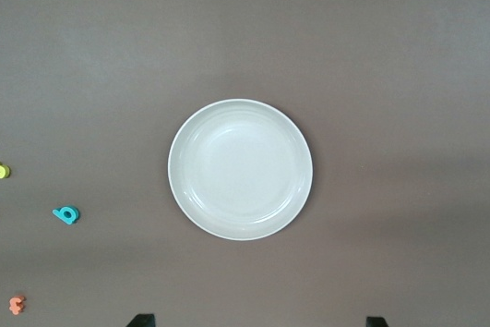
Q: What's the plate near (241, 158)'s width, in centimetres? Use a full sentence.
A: Side to side, the width of the plate near (241, 158) is about 19.9cm.
